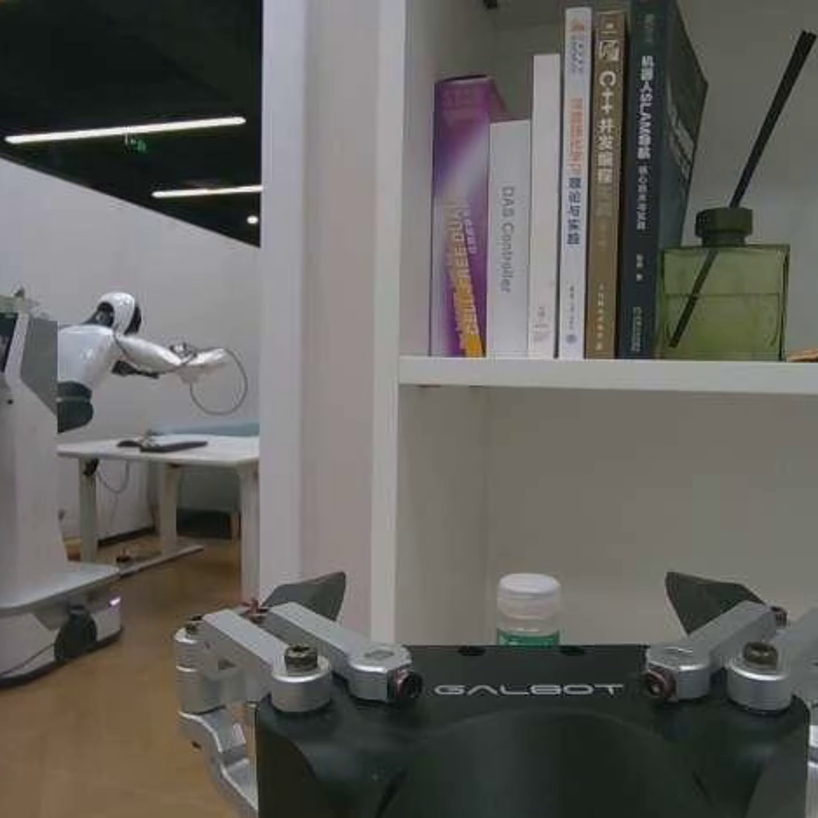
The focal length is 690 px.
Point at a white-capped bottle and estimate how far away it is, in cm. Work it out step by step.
Position in the image: (529, 611)
Opposite edges: (496, 609), (560, 609)
Apparent size = 560 - 496 = 64 px
True size ≈ 4.0 cm
Distance from the camera = focal length × true size / apparent size = 690 × 4.0 / 64 = 43.1 cm
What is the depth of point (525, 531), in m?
0.679
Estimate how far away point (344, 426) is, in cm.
73.1
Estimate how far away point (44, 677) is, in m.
2.341
